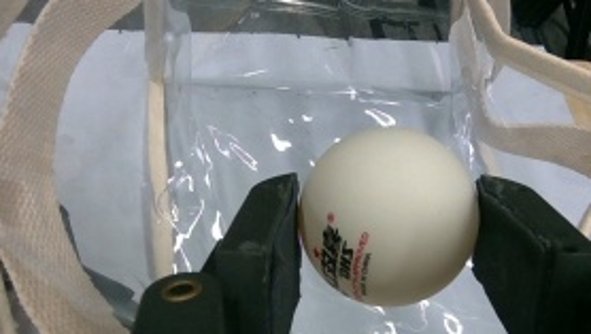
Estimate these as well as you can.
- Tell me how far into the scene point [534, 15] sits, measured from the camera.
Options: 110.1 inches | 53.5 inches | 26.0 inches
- 53.5 inches
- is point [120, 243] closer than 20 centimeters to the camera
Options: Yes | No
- No
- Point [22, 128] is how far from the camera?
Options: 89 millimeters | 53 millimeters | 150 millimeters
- 150 millimeters
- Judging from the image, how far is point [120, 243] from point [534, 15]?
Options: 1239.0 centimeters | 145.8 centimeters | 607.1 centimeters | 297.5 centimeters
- 145.8 centimeters
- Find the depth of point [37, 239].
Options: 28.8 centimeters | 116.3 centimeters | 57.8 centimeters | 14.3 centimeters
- 14.3 centimeters
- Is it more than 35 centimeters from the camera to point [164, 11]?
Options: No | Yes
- No
